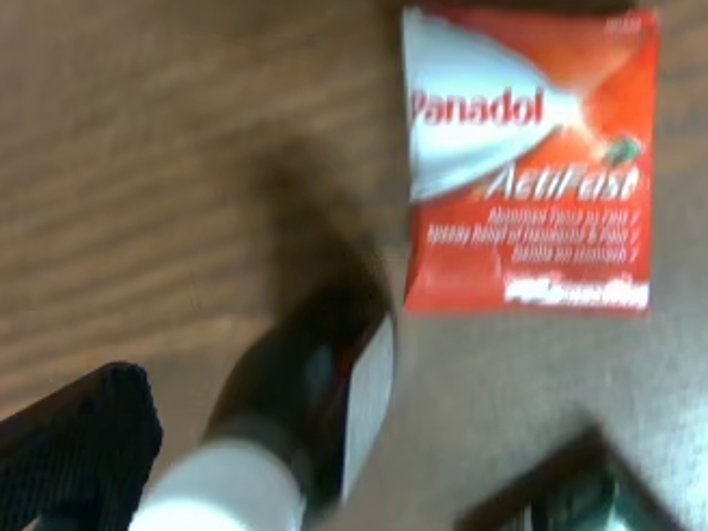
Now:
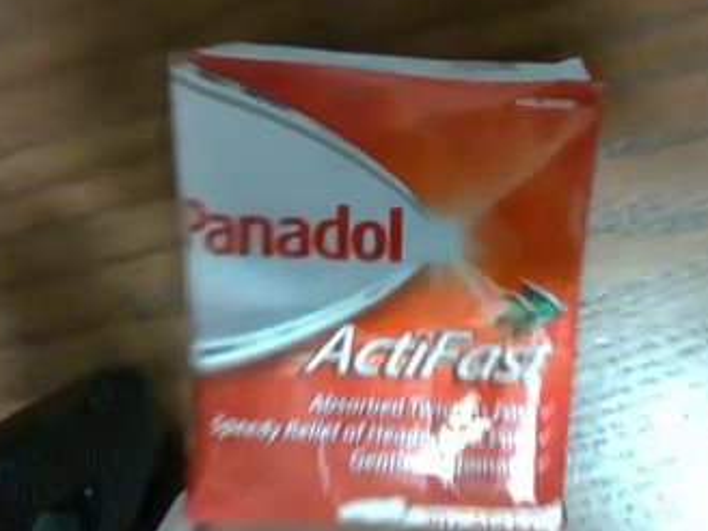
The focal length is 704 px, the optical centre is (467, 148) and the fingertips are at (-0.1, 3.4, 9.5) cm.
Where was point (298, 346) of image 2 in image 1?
[480, 179]
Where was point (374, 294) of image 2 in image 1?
[527, 143]
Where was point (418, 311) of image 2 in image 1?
[553, 154]
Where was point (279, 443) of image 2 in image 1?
[469, 245]
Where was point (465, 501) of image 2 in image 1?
[586, 281]
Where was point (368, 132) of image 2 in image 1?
[522, 43]
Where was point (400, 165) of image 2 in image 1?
[541, 62]
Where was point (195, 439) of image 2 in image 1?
[411, 250]
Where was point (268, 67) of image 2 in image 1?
[462, 9]
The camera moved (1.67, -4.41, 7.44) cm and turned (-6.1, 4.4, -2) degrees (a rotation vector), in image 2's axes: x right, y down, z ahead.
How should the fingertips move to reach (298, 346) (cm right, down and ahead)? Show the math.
In image 1: (480, 179)
Lens distortion: small
Corrected for the turn = (480, 179) rotated by (6.1, -4.4, 2) degrees = (426, 103)
Parallax in y = 103 - 346 = -243 px
Pixels from centre = 103 - 148 = -45 px
Depth = (focal length * move down - pixels from centre * move ahead) / parallax = (704 * (-4.41) - (-45) * 7.44) / (-243) = (-3104.64 - (-334.8)) / (-243) = -2769.84 / (-243) = 11.4 cm
Right of the camera = (x - centre x) * depth / focal length = (298 - 467) * 11.4 / 704 = -2.7 cm
Down from the camera = (y - centre y) * depth / focal length = (346 - 148) * 11.4 / 704 = 3.2 cm
From the fingertips = (right, down, depth) - fingertips = (-2.7, 3.2, 11.4) - (-0.1, 3.4, 9.5) = (-2.6, -0.2, 1.9) cm
Between the fingers? no
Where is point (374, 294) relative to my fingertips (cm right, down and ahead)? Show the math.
In image 1: (527, 143)
Lens distortion: small
Corrected for the turn = (527, 143) rotated by (6.1, -4.4, 2) degrees = (474, 69)
Parallax in y = 69 - 294 = -225 px
Pixels from centre = 69 - 148 = -79 px
Depth = (focal length * move down - pixels from centre * move ahead) / parallax = (704 * (-4.41) - (-79) * 7.44) / (-225) = (-3104.64 - (-587.76)) / (-225) = -2516.88 / (-225) = 11.2 cm
Right of the camera = (x - centre x) * depth / focal length = (374 - 467) * 11.2 / 704 = -1.5 cm
Down from the camera = (y - centre y) * depth / focal length = (294 - 148) * 11.2 / 704 = 2.3 cm
From the fingertips = (right, down, depth) - fingertips = (-1.5, 2.3, 11.2) - (-0.1, 3.4, 9.5) = (-1.4, -1.1, 1.7) cm
Between the fingers? no
